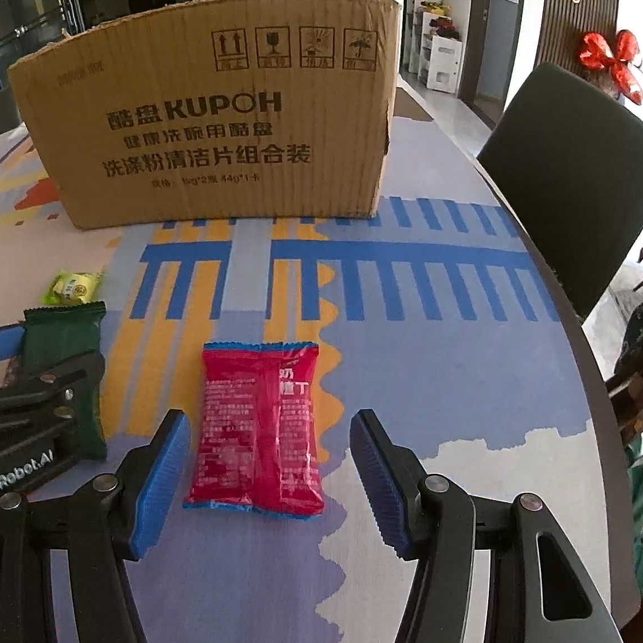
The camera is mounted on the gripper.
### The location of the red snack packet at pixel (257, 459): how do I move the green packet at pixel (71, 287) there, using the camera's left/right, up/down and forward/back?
121 mm to the right; 75 mm down; 64 mm back.

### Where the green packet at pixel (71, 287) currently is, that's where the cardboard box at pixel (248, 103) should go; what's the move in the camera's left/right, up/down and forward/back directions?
114 mm to the left; 95 mm down; 33 mm forward.

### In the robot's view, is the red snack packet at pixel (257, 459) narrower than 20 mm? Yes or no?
No.

